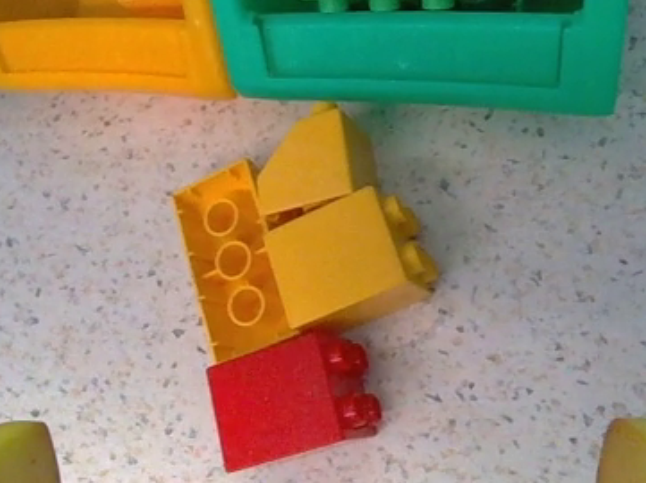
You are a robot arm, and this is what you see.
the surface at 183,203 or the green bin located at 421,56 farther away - the surface at 183,203
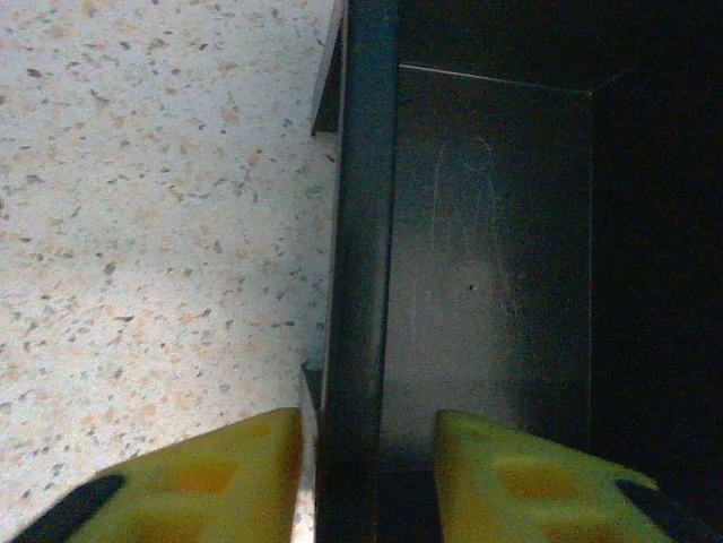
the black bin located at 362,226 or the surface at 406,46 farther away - the surface at 406,46
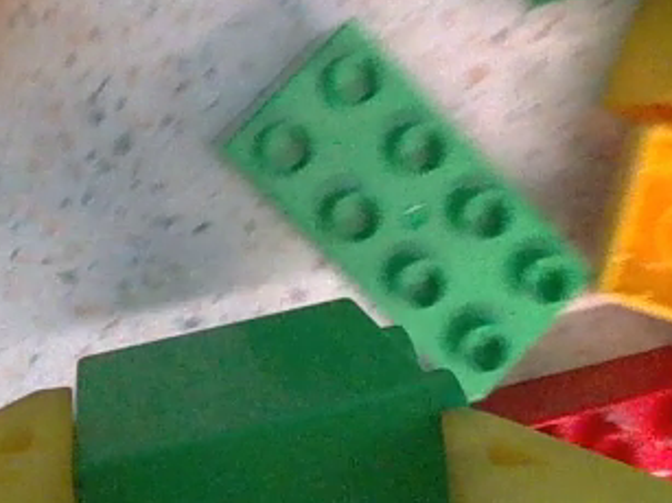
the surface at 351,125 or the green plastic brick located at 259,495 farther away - the surface at 351,125
